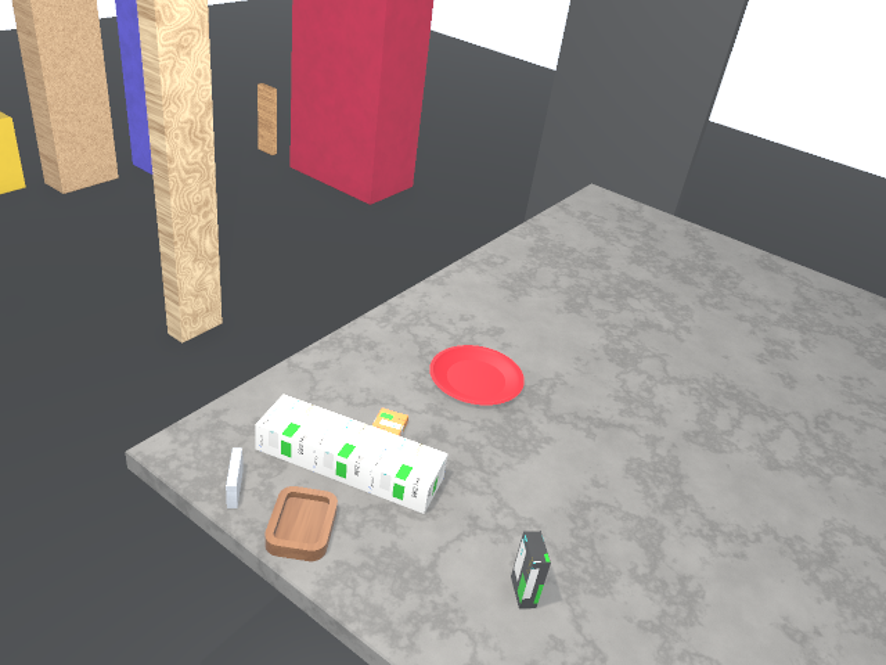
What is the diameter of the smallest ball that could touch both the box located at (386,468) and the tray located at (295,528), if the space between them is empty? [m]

0.032 m

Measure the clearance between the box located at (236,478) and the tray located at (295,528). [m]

0.041 m

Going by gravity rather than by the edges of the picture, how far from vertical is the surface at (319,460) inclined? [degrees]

0 deg

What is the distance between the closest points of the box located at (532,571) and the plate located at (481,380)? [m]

0.258 m

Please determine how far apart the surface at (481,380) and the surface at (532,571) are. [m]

0.363 m

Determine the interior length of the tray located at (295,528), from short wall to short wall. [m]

0.065 m

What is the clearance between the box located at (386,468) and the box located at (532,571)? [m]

0.118 m

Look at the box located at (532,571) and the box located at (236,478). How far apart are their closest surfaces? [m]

0.298 m

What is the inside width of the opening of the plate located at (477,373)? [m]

0.121 m

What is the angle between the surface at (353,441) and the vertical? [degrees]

90 deg

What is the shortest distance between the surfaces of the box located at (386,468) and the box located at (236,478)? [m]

0.035 m

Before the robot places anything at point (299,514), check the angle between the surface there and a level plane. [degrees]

0 deg

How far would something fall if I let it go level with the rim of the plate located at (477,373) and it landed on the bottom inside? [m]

0.008 m

